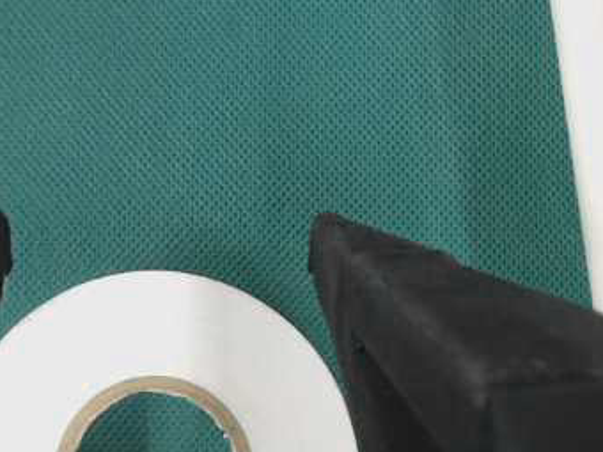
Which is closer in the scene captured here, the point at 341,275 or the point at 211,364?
the point at 341,275

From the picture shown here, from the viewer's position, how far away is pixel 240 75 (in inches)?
9.40

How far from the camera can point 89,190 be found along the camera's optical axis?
0.233 metres

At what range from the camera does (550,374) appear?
0.311ft

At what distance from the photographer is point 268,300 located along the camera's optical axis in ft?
0.771

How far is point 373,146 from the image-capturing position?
24.1 cm

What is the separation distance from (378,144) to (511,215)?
31 millimetres

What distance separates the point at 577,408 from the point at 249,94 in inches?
6.26

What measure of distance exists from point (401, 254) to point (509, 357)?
34 millimetres

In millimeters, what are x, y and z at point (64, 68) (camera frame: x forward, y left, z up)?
(235, 49, 33)

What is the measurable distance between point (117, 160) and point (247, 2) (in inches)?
1.69

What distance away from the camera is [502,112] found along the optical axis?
244 mm

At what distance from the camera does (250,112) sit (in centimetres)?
23.8

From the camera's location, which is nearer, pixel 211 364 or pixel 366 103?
pixel 211 364

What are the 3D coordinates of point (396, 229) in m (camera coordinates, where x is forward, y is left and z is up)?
(0.240, -0.019, -0.001)

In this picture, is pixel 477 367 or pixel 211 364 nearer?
pixel 477 367

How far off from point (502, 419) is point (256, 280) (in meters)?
0.141

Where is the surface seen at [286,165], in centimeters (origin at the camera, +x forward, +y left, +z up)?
(23.8, 0.3, 1.2)

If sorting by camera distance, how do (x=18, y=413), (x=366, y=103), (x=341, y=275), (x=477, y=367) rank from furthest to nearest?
(x=366, y=103) > (x=18, y=413) > (x=341, y=275) > (x=477, y=367)

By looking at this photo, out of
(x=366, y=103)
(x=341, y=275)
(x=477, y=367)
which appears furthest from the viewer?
(x=366, y=103)

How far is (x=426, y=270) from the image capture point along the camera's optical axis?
0.125 metres

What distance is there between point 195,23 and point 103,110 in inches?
1.05

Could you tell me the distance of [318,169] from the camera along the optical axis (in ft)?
0.784
